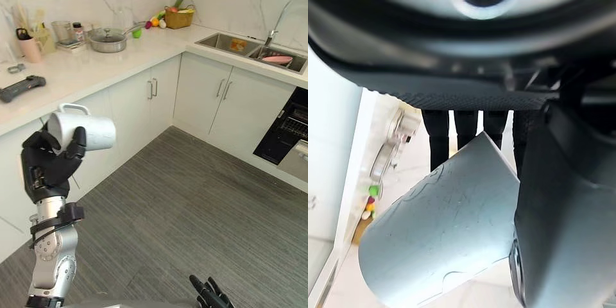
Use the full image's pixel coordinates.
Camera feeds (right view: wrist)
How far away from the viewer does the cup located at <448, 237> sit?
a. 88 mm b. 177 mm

a

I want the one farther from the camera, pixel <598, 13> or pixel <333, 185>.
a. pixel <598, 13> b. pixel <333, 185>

b

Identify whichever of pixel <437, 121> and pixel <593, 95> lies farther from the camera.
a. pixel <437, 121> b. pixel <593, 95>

a

